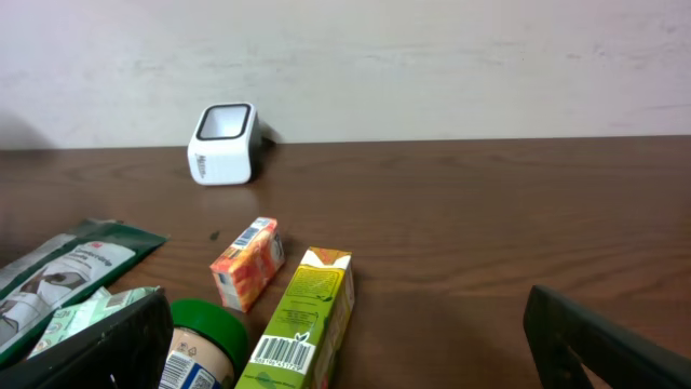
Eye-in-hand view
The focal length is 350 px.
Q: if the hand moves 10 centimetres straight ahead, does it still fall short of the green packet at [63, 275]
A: Yes
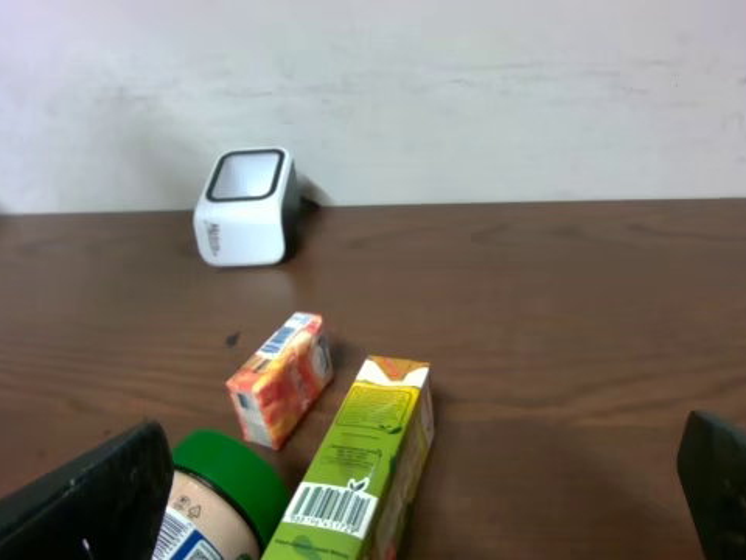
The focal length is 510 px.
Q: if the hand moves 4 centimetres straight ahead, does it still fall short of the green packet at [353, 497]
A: Yes
